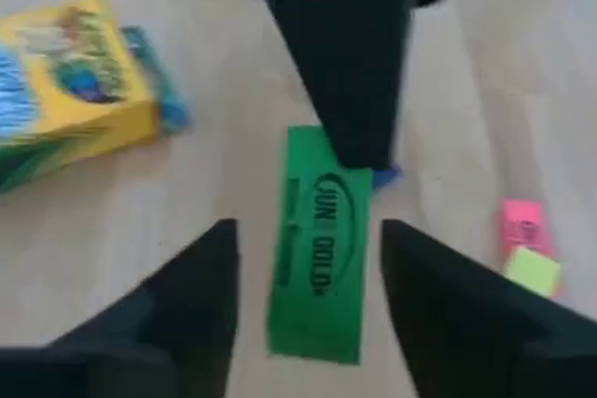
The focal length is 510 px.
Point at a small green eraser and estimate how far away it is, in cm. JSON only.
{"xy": [316, 293], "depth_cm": 9.8}
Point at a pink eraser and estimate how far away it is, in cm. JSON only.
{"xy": [522, 221], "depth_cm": 23.9}
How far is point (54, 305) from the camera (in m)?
0.194
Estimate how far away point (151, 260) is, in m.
0.209
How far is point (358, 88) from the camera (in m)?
0.100
